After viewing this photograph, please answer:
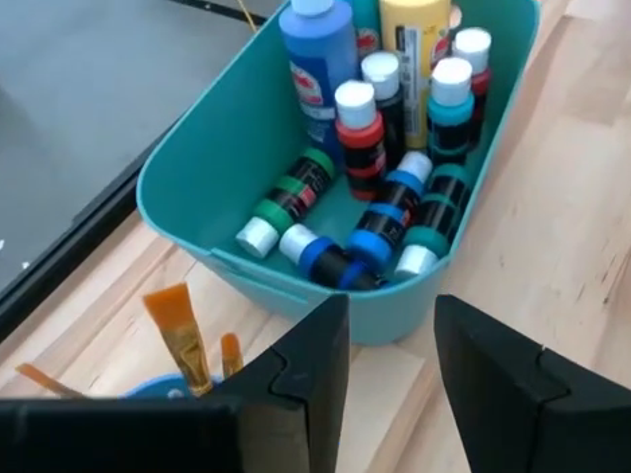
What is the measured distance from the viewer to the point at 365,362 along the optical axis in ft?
0.972

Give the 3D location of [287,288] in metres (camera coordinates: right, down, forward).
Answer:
(-0.014, 0.027, 0.225)

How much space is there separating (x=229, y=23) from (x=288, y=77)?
2.194 metres

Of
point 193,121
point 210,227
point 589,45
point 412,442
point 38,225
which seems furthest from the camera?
point 38,225

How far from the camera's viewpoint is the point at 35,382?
1.116ft

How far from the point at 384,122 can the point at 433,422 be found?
0.216 m

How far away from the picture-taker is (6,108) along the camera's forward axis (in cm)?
220.3

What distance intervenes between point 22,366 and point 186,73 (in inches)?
78.32

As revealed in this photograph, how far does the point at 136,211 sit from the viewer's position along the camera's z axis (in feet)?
1.370

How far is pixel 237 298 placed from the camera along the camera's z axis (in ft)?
1.131

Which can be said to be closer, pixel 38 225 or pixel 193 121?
pixel 193 121

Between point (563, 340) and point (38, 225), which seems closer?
point (563, 340)

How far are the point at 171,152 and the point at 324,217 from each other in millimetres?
135

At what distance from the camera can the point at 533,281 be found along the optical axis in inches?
11.87

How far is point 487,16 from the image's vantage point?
322 millimetres

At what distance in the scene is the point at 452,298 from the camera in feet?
0.325

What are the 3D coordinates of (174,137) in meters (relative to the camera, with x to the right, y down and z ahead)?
(-0.087, -0.061, 0.279)

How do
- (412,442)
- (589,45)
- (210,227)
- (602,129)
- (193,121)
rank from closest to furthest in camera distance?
1. (412,442)
2. (193,121)
3. (210,227)
4. (602,129)
5. (589,45)

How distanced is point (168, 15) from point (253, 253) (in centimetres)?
250.2

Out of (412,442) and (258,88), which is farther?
(258,88)

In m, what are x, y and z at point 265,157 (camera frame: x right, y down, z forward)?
(-0.038, -0.062, 0.350)

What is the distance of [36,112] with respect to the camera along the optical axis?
214.8 cm

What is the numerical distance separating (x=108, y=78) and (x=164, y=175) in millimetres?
2238
